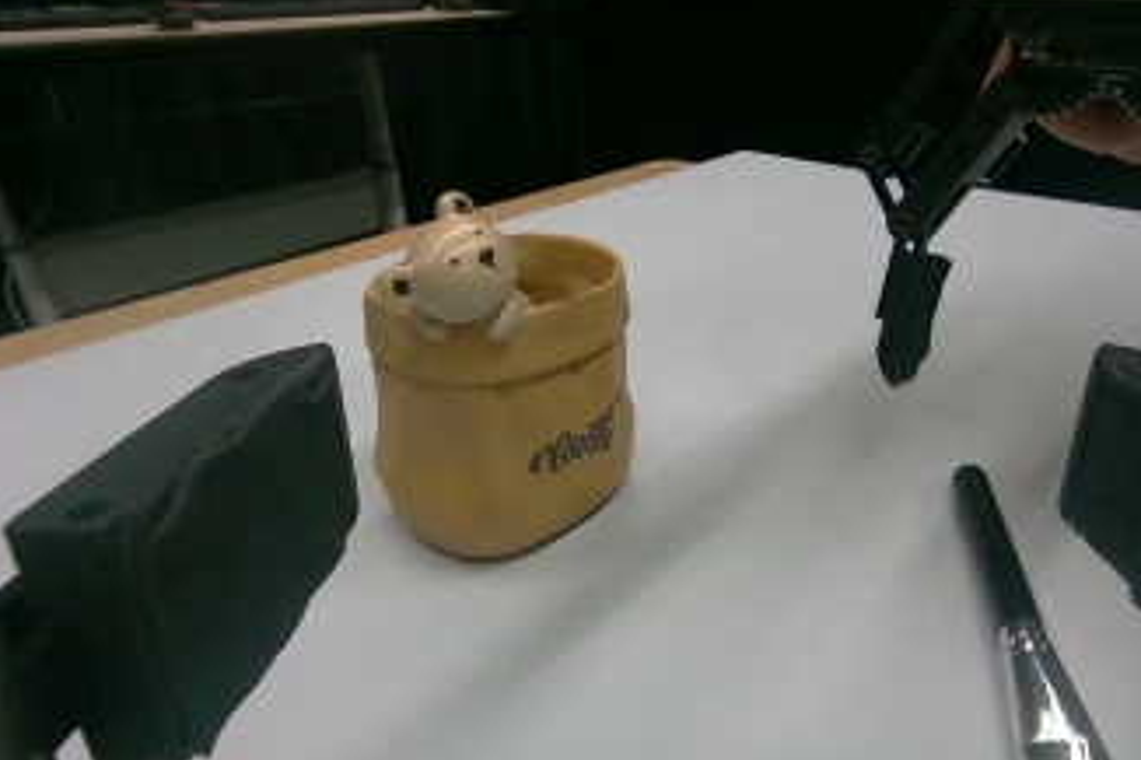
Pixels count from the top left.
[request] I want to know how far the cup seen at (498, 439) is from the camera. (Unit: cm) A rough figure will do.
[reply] 21 centimetres
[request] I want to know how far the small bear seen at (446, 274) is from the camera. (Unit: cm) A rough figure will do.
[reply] 18 centimetres
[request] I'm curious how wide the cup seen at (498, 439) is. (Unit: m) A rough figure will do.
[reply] 0.07 metres
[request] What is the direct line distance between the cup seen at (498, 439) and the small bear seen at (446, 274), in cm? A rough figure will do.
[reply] 5 centimetres
